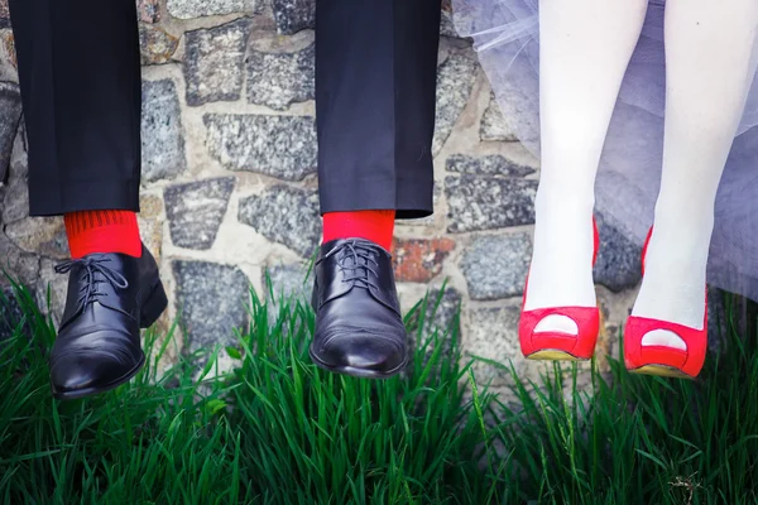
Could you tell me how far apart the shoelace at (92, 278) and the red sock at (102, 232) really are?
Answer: 0.2 feet
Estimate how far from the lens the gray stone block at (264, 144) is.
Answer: 5.7 feet
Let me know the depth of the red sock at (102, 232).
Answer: 5.0 feet
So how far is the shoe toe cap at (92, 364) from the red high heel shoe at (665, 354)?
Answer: 2.0 feet
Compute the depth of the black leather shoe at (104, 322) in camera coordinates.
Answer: 4.8 feet
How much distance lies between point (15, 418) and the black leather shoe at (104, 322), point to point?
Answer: 0.7 feet
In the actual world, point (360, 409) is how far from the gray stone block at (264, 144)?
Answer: 1.3 feet
